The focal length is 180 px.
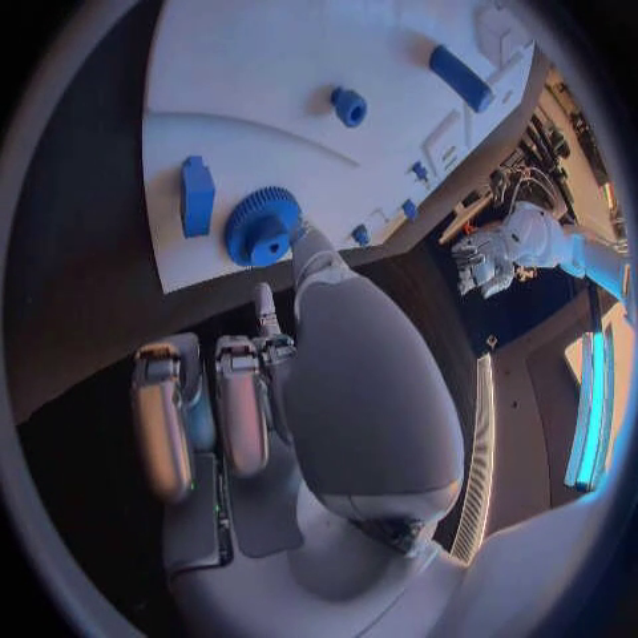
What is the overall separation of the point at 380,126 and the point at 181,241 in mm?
147

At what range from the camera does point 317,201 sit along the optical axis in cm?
14.0

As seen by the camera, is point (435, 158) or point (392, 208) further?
point (392, 208)

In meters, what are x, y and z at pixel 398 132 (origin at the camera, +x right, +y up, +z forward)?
(0.066, 0.118, 0.103)

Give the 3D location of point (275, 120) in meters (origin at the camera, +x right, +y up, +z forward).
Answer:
(-0.017, 0.069, 0.059)

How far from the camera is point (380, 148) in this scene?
0.115 m

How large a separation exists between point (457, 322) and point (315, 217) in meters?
2.178

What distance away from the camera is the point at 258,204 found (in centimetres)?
9.9

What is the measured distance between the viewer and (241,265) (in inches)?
5.16

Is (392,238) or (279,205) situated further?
(392,238)

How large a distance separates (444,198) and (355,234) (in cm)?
32.9

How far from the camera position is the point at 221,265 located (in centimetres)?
13.6

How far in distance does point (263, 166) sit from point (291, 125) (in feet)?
0.092

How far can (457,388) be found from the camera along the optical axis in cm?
111.7

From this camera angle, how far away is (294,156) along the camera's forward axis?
0.294 feet

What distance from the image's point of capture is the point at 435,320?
1.300 metres

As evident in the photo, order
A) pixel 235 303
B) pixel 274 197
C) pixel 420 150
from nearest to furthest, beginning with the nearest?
pixel 274 197, pixel 420 150, pixel 235 303

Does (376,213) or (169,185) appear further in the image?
(376,213)

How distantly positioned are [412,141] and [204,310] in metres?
0.260

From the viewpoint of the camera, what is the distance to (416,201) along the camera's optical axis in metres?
0.264

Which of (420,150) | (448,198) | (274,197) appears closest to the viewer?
(274,197)

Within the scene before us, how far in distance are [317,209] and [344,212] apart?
4.6cm

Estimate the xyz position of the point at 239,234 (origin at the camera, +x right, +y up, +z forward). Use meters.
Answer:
(-0.049, 0.045, 0.107)
